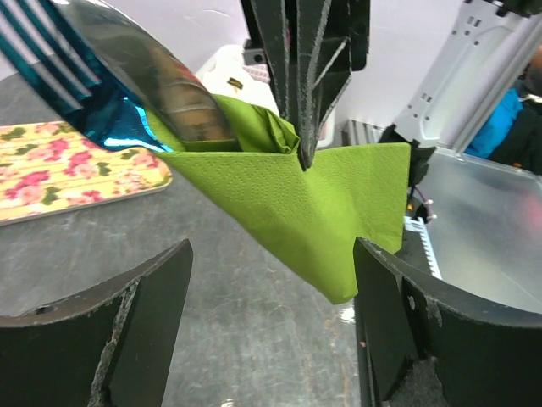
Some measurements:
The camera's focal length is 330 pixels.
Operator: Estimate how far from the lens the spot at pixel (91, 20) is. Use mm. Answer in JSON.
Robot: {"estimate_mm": 86}
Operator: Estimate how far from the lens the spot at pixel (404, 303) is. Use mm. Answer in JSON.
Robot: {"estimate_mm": 91}
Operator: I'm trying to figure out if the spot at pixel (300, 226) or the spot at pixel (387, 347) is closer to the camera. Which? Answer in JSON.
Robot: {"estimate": "spot at pixel (387, 347)"}
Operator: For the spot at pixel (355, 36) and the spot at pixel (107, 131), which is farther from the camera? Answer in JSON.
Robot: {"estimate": "spot at pixel (355, 36)"}
